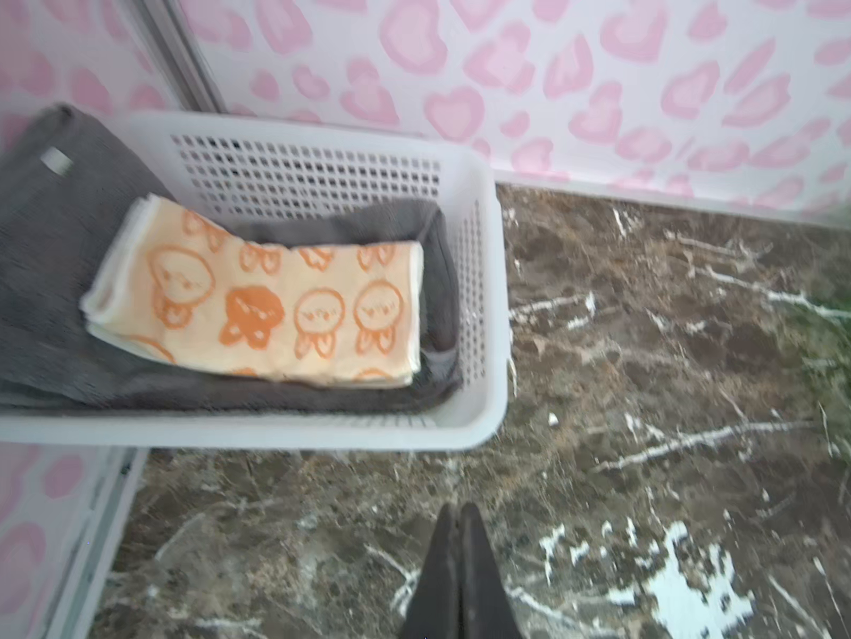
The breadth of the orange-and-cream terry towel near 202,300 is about 11.6 cm.
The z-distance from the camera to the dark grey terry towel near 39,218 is 22.8 cm.
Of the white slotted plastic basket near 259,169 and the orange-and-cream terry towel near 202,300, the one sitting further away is the white slotted plastic basket.
